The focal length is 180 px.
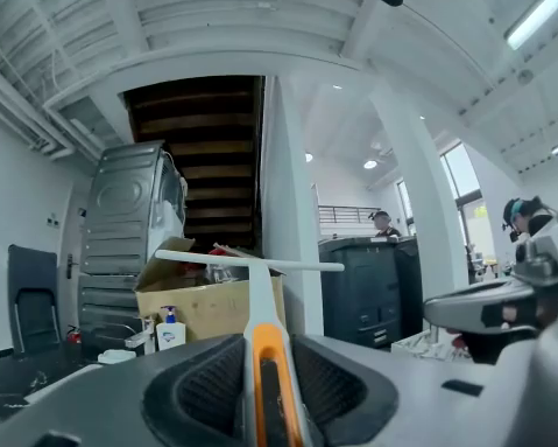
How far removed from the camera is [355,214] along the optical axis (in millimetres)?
5967

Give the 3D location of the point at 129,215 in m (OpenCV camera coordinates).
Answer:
(-0.827, -0.067, 0.793)

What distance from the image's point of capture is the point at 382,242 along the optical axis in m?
1.024

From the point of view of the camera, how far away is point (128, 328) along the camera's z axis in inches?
24.06

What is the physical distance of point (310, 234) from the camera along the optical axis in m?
0.896

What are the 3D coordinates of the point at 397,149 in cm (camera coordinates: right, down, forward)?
(90.7, -57.8, 119.0)

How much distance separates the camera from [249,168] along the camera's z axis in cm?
196.8

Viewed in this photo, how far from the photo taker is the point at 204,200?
81.01 inches

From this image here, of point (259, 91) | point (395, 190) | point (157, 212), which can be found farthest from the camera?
point (395, 190)

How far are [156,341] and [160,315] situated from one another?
0.282ft

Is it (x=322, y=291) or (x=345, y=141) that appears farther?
(x=345, y=141)

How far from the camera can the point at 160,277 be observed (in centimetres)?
70.2

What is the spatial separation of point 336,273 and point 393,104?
1.382 meters

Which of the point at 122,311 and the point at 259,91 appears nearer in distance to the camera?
the point at 122,311

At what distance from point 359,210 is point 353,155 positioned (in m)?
1.896

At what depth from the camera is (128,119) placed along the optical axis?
50.66 inches

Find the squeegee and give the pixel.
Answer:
(266,385)

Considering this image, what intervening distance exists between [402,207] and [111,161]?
738.6 cm
